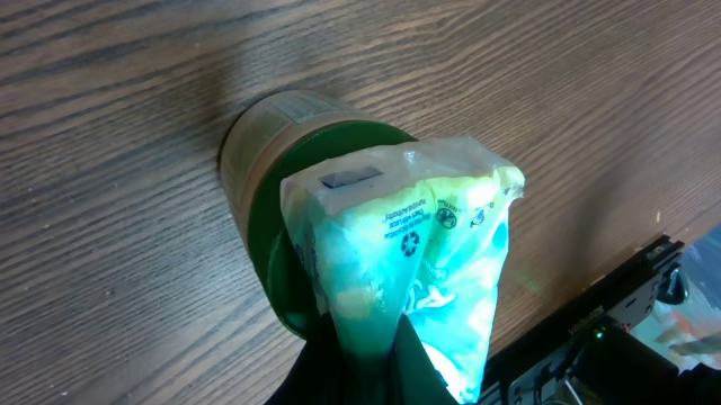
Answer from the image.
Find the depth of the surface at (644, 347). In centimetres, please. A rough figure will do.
Its depth is about 30 centimetres.

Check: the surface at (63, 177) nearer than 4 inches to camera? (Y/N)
N.

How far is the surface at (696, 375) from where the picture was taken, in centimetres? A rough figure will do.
It's roughly 27 centimetres from the lens.

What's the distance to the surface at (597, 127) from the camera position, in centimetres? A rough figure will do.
Its depth is about 26 centimetres.

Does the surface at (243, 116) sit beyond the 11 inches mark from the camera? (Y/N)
N.

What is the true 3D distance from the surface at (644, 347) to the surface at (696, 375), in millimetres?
Roughly 36 millimetres.

